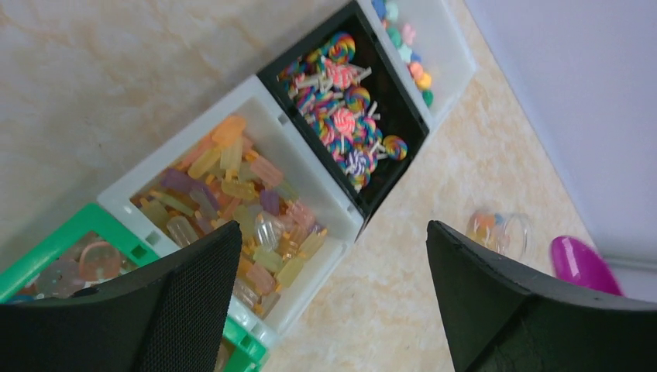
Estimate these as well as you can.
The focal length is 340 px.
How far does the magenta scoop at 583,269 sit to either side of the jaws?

Right 0.224 metres

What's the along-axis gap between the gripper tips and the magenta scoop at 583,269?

0.054 metres

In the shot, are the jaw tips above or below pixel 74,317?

Above

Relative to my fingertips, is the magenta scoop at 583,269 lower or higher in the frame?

Lower

